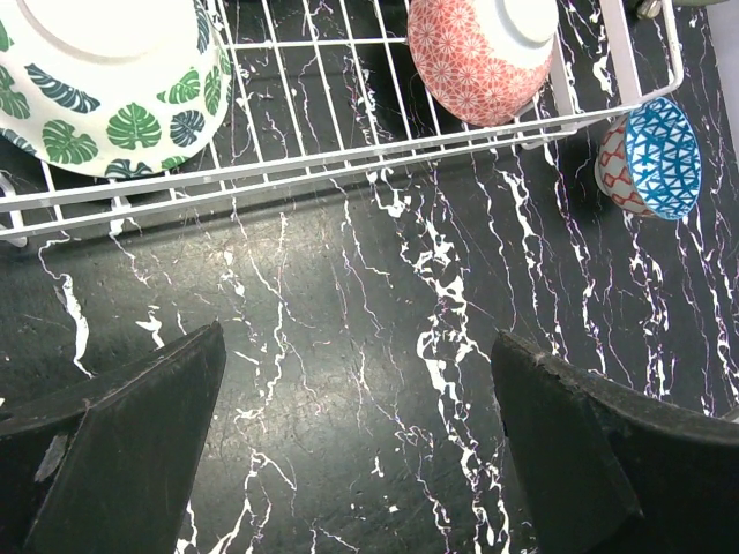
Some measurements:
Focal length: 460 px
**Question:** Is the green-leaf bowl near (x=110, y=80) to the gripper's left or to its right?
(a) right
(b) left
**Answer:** (b)

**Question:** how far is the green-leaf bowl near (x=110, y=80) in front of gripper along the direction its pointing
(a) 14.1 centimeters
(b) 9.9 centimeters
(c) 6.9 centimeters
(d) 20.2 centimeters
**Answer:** (b)

